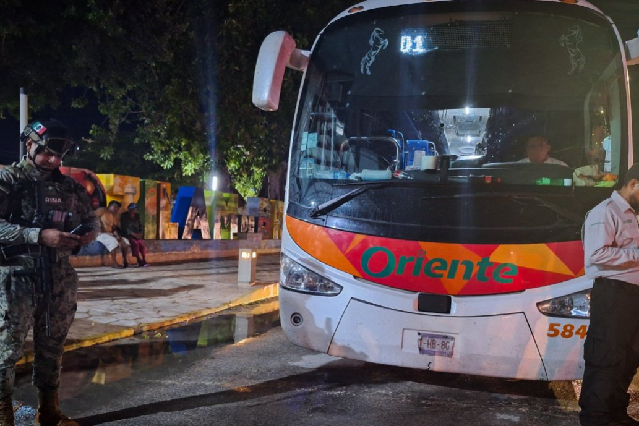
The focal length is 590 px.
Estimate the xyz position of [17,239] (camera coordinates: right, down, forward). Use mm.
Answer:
(-1809, 159, 3474)

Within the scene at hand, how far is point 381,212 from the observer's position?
440cm

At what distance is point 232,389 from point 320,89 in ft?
8.77

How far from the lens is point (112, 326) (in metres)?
6.94

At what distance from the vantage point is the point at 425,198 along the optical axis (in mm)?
4305

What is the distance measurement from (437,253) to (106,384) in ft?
9.54

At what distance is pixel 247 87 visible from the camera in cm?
1467

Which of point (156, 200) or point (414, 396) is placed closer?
point (414, 396)

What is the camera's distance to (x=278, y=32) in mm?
5284

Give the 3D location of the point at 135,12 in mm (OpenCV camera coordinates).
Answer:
(-3925, -4279, 12408)

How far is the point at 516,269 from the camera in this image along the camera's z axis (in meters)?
4.11

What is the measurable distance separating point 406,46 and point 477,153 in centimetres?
109

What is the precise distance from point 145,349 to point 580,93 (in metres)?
4.85

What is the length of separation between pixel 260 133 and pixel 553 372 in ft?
40.0

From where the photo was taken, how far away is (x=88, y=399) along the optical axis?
4.43 m

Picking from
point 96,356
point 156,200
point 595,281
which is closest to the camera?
point 595,281

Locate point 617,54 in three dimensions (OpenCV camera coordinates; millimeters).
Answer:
(2380, -1265, 4735)

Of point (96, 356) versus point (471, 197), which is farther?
point (96, 356)

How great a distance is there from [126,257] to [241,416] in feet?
31.4

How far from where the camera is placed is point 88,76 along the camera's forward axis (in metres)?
12.7

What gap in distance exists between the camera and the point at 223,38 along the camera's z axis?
47.2 feet

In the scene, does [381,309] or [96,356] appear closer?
[381,309]

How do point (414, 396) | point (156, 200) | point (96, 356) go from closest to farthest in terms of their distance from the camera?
1. point (414, 396)
2. point (96, 356)
3. point (156, 200)
